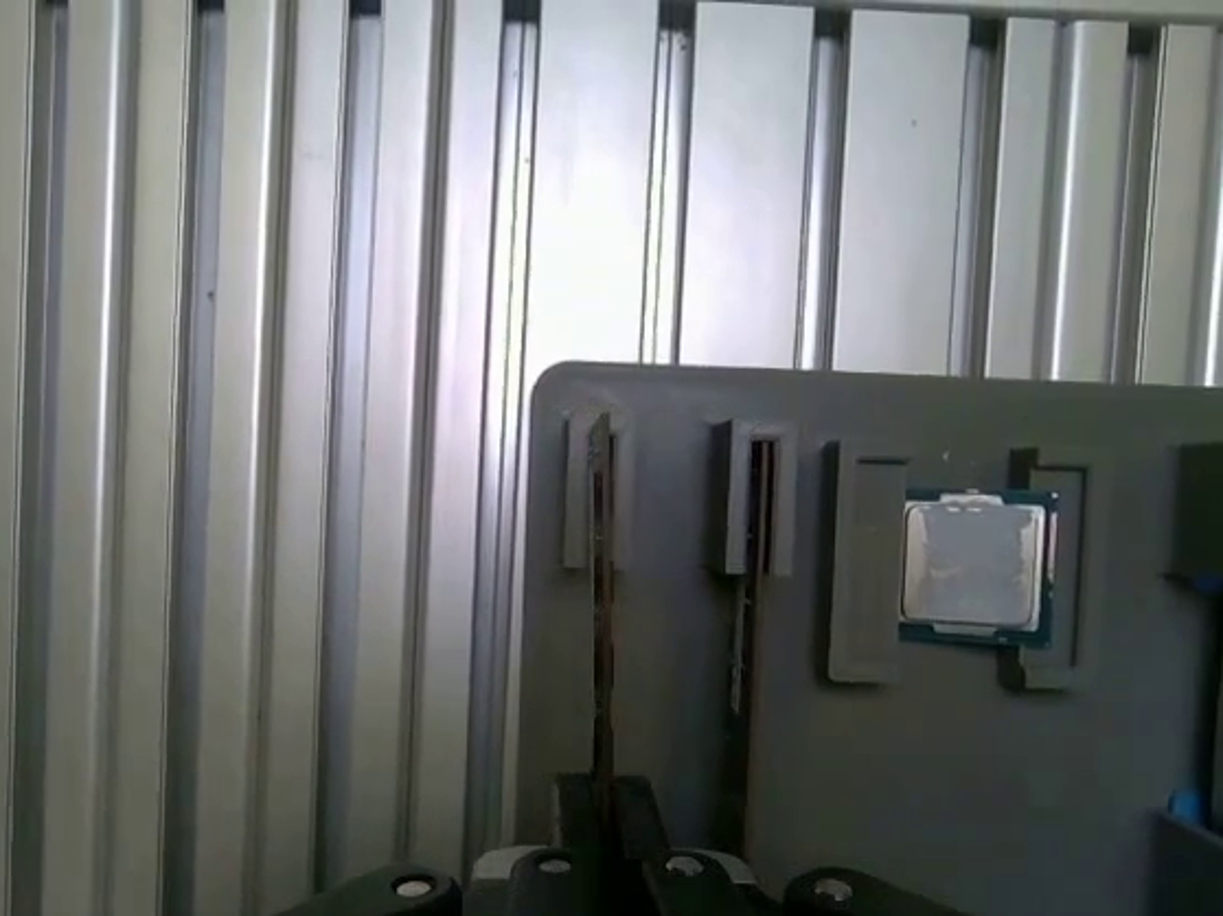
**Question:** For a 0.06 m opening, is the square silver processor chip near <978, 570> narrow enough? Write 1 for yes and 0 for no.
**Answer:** 1

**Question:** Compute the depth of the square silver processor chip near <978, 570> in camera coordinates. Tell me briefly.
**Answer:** The depth is 0.203 m.

